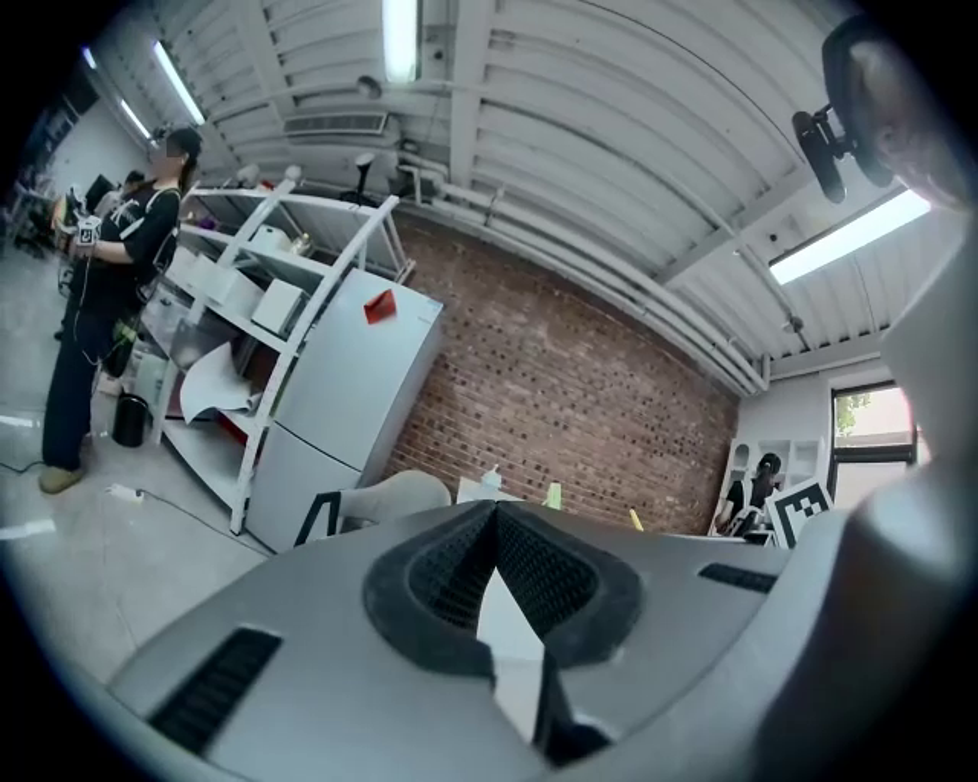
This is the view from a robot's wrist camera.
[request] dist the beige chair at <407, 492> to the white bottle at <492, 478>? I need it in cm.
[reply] 39.6 centimetres
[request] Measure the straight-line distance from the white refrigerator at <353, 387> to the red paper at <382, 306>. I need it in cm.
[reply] 39.7 centimetres
